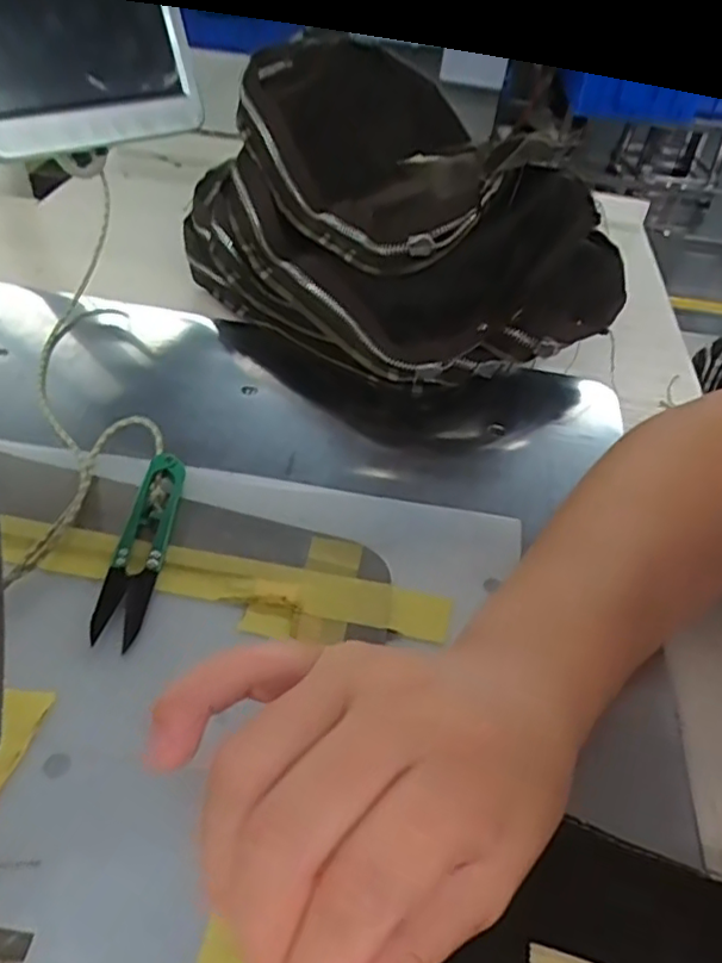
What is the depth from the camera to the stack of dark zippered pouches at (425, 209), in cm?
47.9
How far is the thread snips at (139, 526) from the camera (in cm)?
32.6
